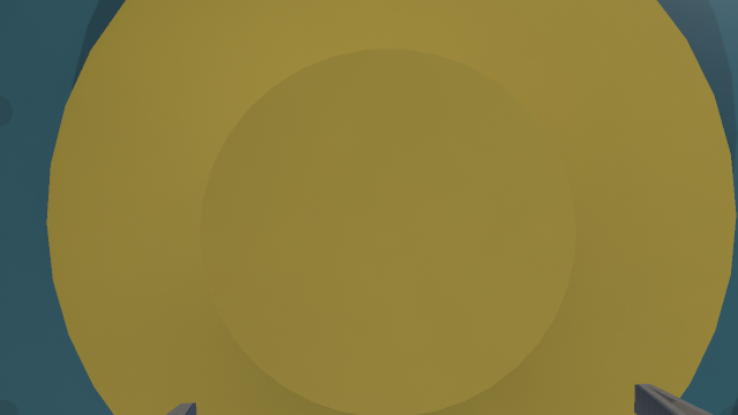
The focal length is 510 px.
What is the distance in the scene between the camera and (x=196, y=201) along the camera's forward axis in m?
0.199

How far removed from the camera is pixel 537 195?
0.197m

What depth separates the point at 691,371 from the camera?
0.196 metres

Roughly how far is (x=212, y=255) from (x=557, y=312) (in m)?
0.140

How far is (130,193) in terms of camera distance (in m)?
0.193

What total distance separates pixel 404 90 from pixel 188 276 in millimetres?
112

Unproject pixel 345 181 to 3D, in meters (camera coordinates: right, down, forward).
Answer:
(-0.009, -0.010, 0.198)

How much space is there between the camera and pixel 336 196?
199 millimetres

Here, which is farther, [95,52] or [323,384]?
[323,384]

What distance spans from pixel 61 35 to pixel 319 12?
10.1 centimetres

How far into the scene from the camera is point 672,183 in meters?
0.188

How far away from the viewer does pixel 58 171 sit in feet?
0.621

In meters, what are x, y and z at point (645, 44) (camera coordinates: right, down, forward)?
(0.097, -0.058, 0.180)

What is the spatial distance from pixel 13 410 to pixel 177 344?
85 mm

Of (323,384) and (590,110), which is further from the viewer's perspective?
(323,384)

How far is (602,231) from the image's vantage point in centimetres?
19.6
